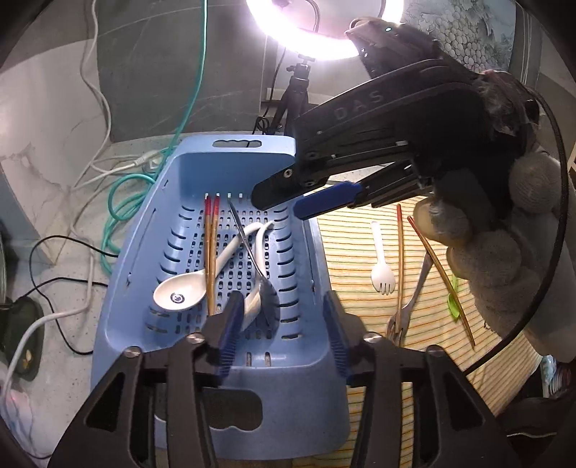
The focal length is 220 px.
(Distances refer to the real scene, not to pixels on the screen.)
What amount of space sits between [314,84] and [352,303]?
0.449 meters

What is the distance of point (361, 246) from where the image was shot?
26.3 cm

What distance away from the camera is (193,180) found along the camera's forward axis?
29.9 cm

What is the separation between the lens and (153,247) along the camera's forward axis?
209 millimetres

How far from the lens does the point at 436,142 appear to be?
7.5cm

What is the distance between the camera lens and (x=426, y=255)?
0.878ft

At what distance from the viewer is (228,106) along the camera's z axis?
0.375 meters

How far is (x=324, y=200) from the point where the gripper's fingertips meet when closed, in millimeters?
82

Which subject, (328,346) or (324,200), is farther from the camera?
(324,200)

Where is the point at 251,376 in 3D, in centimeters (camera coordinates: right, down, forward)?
(-2.0, 8.5, 11.7)

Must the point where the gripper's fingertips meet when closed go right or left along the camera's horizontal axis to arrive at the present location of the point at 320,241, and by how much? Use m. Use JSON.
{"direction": "right", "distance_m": 0.033}

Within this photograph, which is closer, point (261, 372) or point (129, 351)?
point (129, 351)

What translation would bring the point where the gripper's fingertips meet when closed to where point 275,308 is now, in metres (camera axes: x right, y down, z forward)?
(-0.009, 0.035, 0.089)

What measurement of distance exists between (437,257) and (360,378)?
287 millimetres

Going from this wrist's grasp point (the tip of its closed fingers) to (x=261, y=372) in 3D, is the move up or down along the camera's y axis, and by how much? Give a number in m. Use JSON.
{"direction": "down", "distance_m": 0.048}

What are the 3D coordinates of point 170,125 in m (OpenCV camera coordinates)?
(-0.242, -0.243, 0.380)

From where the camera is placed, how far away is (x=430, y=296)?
0.224m

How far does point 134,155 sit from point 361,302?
1.727ft

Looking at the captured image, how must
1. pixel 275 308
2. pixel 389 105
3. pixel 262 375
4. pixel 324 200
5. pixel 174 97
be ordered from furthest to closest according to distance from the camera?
pixel 174 97
pixel 275 308
pixel 324 200
pixel 262 375
pixel 389 105

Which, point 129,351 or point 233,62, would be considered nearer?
point 129,351

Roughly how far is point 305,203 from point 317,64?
1.296ft

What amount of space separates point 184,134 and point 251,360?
0.439 m

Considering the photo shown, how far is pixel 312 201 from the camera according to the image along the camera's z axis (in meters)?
0.174

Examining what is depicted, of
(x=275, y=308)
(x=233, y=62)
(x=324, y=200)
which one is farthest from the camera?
(x=233, y=62)

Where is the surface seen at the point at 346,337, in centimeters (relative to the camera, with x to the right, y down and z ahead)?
(2.5, 3.9, 7.9)

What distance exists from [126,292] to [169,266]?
0.085m

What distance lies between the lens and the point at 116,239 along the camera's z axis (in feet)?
0.857
